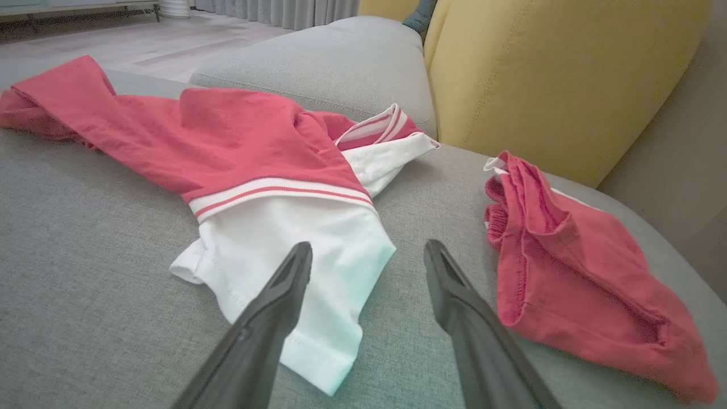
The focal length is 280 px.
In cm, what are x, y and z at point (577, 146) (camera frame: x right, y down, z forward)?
(37.1, -14.2, 47.9)

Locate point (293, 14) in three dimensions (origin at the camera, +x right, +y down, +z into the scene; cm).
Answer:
(-79.6, -240.1, 309.6)

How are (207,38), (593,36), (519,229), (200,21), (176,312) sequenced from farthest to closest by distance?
(200,21) → (207,38) → (593,36) → (519,229) → (176,312)

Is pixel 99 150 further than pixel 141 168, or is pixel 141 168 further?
pixel 99 150

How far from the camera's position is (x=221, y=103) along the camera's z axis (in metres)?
0.23

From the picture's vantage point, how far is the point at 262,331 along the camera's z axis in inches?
2.77

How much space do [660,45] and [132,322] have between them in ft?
2.22

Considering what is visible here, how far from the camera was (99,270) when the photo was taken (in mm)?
155

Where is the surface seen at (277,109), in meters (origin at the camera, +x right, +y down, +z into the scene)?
(-0.071, -0.097, 0.229)

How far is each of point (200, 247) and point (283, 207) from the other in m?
0.06

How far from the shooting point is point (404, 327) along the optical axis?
164 millimetres

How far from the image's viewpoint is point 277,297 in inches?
3.11

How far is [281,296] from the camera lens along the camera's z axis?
80 millimetres

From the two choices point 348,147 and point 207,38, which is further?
point 207,38

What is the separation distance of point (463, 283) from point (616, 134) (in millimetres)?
574

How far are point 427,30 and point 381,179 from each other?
2115 millimetres

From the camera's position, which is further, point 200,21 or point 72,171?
point 200,21

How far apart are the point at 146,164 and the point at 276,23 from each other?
3.87 m

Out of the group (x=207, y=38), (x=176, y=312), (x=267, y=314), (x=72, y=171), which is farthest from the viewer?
(x=207, y=38)

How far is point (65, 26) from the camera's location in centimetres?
183.0

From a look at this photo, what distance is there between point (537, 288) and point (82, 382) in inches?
9.27

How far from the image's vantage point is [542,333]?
158mm

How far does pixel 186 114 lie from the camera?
22.7cm
